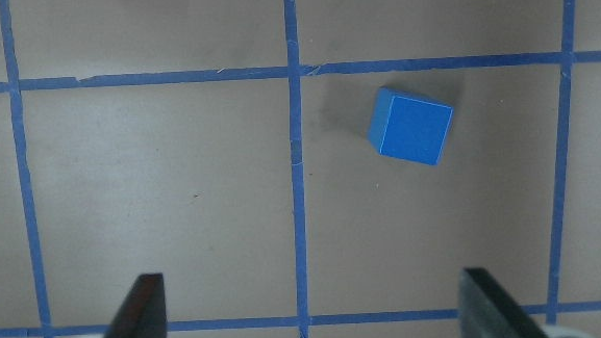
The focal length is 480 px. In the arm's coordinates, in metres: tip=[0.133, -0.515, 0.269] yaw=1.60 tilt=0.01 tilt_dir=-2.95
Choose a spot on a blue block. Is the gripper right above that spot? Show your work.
Blue block: at (408, 123)
Where the gripper would land: (287, 141)
Error right in the image: about 0.094 m
Error up in the image: about 0.020 m
Image right, in the arm's axes = (cos(yaw), sin(yaw)) = (cos(1.60), sin(1.60)) = (-0.029, 1.000)
Image up, in the arm's axes = (-sin(yaw), cos(yaw)) = (-1.000, -0.029)
Move = error right * image right + error up * image up = 0.094 * (-0.029, 1.000) + 0.020 * (-1.000, -0.029) = (-0.023, 0.093) m
Target = tip + move = (0.133, -0.515) + (-0.023, 0.093) = (0.110, -0.422) m
Length of the move = sqrt((-0.023)^2 + 0.093^2) = 0.096 m
Lined up (within 0.02 m)? 0.096 >= 0.02, so no
